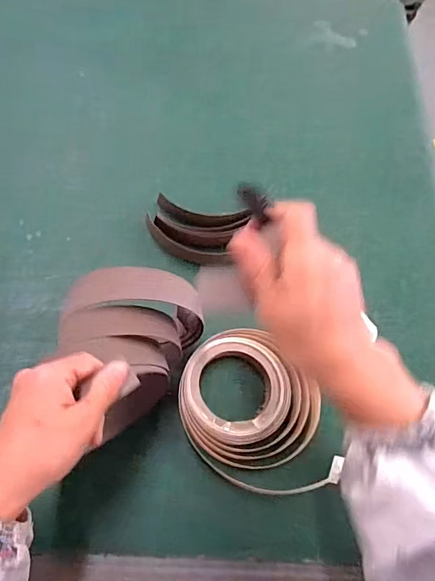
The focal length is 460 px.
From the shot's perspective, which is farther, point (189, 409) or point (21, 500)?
point (189, 409)

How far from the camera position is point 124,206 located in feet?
1.86

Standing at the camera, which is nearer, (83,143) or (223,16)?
(83,143)

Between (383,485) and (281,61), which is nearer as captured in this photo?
(383,485)

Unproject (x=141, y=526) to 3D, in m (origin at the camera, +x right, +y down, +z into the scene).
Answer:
(-0.076, 0.235, 0.431)

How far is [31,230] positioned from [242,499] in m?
0.39

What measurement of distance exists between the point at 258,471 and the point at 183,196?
335 millimetres

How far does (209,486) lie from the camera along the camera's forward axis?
1.468ft

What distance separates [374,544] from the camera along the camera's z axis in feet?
1.00

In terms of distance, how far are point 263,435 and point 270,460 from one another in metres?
0.03

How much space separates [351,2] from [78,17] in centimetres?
41.5

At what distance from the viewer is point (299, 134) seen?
0.65 m

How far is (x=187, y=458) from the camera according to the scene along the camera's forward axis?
1.485 ft

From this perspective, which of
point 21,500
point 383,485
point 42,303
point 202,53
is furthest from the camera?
point 202,53

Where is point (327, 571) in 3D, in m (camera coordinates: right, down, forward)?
(0.103, 0.272, 0.443)

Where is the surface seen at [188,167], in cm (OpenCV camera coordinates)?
(-4.1, -15.7, 60.0)

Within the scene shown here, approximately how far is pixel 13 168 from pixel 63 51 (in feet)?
0.65

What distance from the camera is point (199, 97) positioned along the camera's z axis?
2.152 feet

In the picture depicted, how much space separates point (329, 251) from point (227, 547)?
305 mm

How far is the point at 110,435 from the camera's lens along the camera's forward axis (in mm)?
442

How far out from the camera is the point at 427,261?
1.962ft

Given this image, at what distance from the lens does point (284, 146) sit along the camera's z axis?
63.5 centimetres

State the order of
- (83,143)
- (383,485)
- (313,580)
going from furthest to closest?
1. (83,143)
2. (313,580)
3. (383,485)
